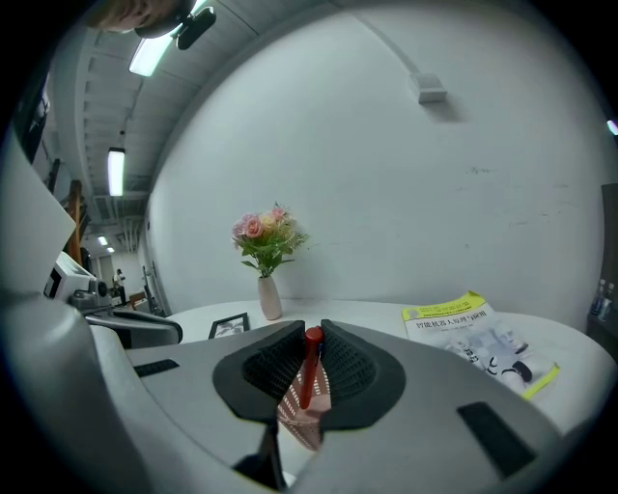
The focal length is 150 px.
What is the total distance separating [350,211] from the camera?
0.404m

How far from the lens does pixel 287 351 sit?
0.266ft

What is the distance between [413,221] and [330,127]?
379mm

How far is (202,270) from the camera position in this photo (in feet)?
2.606

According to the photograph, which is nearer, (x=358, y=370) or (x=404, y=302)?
(x=358, y=370)

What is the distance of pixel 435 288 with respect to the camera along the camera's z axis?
1.070 ft

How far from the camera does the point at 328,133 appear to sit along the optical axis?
393 millimetres

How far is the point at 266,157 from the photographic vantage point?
500 millimetres

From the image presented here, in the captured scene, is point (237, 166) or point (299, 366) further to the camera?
point (237, 166)

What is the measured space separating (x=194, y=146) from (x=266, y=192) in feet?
2.786

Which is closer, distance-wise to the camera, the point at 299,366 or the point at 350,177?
the point at 299,366

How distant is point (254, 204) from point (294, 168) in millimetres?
217

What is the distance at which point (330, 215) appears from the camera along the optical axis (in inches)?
16.92

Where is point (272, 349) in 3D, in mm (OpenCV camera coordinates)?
(-21, 57, 70)

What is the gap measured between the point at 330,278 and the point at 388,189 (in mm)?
311

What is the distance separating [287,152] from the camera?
46.2 centimetres

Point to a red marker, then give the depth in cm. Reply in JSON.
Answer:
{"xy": [309, 370], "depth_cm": 9.8}

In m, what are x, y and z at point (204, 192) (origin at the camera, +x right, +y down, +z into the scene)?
(-0.617, -0.317, 0.704)
